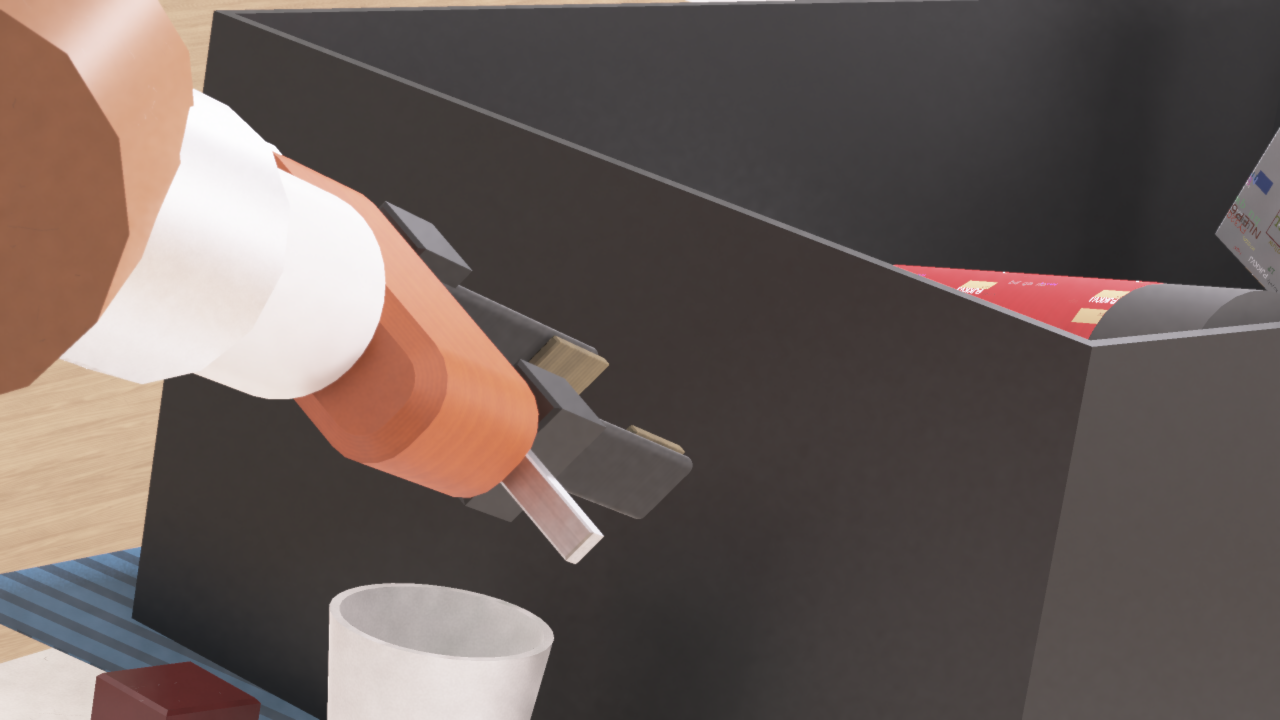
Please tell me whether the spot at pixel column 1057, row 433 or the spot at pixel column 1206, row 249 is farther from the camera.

It's the spot at pixel column 1206, row 249.

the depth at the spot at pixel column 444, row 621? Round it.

About 1.4 m.

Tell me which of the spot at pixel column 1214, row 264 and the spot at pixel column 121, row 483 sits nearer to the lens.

Closer: the spot at pixel column 1214, row 264

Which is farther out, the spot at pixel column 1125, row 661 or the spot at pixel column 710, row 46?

the spot at pixel column 710, row 46

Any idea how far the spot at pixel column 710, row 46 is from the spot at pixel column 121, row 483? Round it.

They're about 2.4 m apart.

